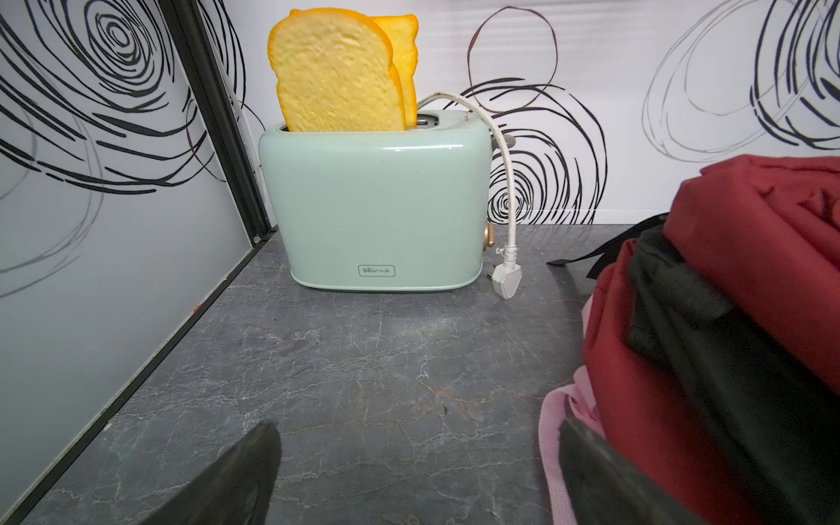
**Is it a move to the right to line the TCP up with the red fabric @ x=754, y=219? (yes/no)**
yes

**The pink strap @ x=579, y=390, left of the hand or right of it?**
right

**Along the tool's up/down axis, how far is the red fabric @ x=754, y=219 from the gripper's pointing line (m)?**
up 0.048 metres

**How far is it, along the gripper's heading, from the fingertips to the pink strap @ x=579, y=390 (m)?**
roughly 0.091 metres

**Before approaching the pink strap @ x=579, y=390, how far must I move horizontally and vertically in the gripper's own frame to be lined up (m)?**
right 0.119 metres, down 0.086 metres

